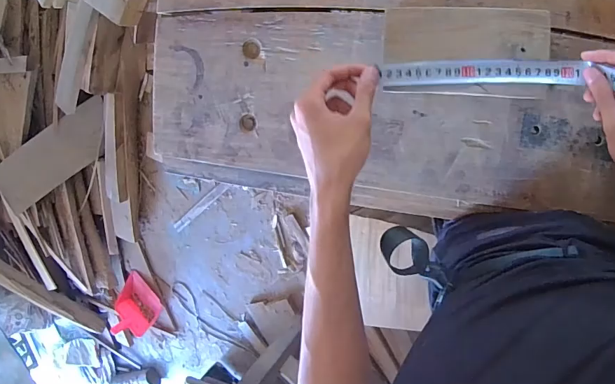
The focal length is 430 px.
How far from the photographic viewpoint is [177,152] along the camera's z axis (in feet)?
2.050

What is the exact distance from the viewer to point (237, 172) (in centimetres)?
60.0

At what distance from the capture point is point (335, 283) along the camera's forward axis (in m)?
0.401

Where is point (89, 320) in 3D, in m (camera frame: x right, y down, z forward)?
(-1.339, 0.727, 2.252)

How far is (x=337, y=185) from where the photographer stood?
397 millimetres

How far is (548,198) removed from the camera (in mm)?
426

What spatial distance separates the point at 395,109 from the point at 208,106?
25.9 cm

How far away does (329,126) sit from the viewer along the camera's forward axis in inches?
15.68

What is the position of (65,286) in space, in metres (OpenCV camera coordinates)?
(-1.368, 0.494, 2.065)

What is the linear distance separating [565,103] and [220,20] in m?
0.442

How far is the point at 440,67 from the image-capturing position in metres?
0.402

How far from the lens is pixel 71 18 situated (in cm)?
152.5

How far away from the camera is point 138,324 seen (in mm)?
2092

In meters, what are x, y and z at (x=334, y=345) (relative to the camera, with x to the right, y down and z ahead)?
(0.021, 0.147, 0.399)
